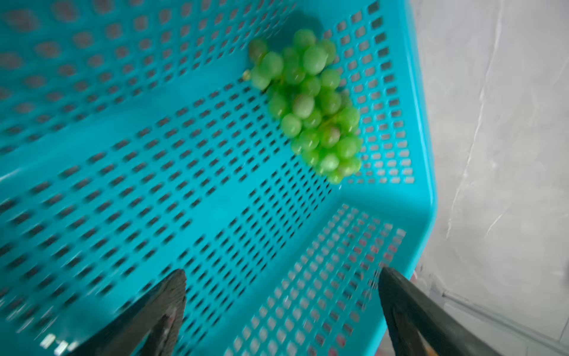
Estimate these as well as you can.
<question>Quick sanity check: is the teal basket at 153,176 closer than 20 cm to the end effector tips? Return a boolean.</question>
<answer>true</answer>
